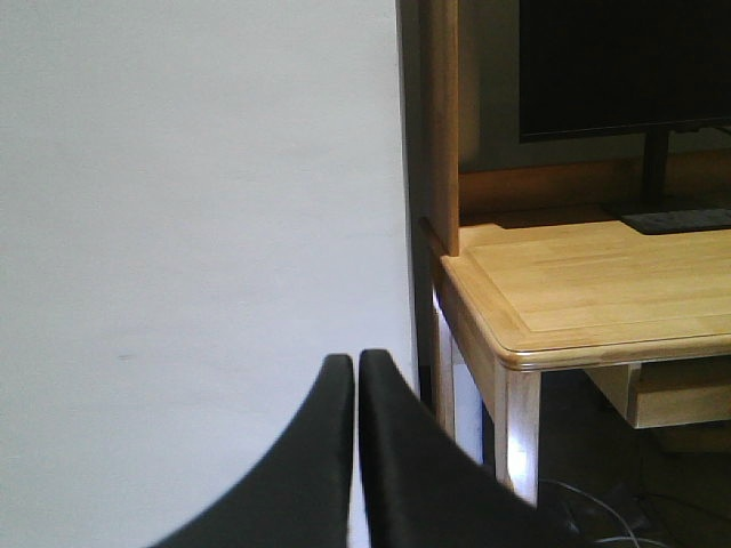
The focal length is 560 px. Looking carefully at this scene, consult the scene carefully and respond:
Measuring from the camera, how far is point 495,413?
24.92 inches

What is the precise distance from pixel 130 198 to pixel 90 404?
0.36 metres

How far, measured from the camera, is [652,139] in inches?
38.82

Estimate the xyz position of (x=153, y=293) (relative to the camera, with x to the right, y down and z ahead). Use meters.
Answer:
(-0.306, 0.067, 0.868)

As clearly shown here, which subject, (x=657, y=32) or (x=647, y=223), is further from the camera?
(x=647, y=223)

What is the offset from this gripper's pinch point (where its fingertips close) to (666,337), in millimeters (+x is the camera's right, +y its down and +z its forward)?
(319, 59, 466)

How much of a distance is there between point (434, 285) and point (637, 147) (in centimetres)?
49.0

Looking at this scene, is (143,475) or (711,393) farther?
(143,475)

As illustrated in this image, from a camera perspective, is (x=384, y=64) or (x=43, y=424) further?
(x=43, y=424)

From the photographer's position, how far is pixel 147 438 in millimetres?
951

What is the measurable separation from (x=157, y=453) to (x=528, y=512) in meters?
1.01

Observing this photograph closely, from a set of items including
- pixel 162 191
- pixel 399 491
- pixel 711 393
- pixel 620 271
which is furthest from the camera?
pixel 162 191

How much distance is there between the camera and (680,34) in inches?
33.18

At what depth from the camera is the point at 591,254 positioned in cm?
82.5

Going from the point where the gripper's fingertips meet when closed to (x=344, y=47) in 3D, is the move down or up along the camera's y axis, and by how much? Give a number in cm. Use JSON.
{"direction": "up", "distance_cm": 30.3}

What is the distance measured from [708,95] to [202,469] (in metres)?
1.01

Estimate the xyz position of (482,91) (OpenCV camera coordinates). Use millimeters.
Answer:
(237, -293, 1054)

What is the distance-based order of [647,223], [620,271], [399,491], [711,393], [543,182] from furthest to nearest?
[543,182], [647,223], [620,271], [711,393], [399,491]

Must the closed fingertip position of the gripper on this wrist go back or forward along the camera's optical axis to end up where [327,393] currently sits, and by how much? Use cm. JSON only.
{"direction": "back", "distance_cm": 2.2}

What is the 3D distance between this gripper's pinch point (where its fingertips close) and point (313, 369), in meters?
0.82

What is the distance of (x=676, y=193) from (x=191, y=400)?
3.103ft

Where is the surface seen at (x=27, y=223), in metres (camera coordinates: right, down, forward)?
(-0.472, -0.039, 0.826)

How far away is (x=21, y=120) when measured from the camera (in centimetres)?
77.9

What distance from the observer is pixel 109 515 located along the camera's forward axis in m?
1.00

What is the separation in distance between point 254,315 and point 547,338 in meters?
0.46

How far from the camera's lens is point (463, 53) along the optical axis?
1.01 meters

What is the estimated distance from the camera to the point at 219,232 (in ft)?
2.76
